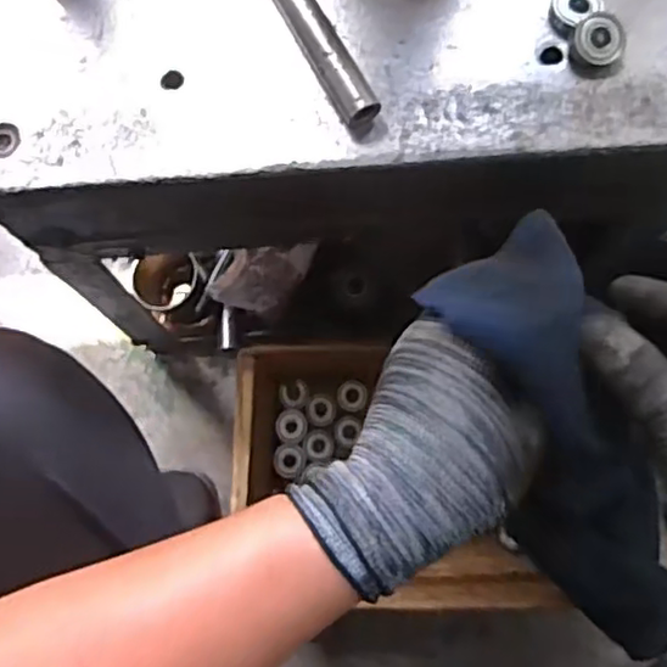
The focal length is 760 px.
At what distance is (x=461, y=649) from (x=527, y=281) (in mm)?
547

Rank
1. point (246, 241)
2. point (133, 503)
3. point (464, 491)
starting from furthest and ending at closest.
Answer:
point (246, 241) > point (133, 503) > point (464, 491)

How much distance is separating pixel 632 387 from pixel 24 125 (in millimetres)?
343

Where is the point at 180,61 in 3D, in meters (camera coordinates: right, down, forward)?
(-0.091, -0.162, 0.425)

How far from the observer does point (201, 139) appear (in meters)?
0.414

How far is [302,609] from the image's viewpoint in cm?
33.4

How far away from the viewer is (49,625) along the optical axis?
1.008ft

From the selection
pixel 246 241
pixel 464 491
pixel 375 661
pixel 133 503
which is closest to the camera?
pixel 464 491

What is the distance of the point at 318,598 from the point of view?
336 mm

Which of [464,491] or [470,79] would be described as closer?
[464,491]

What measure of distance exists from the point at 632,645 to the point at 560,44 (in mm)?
442

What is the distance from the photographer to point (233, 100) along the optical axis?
1.382 feet

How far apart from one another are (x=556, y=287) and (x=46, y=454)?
0.243 meters

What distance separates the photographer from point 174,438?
80.5 centimetres

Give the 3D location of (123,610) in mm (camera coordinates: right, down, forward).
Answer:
(-79, 100, 310)

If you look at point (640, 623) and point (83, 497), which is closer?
point (83, 497)

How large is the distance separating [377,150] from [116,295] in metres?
0.303

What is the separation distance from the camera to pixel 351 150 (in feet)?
1.355

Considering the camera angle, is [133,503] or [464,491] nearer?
[464,491]

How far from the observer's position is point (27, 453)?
1.156 ft

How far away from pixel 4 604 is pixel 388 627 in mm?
529

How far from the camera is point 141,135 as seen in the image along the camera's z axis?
0.415 meters

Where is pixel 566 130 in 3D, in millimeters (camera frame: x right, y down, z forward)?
(132, -116, 412)
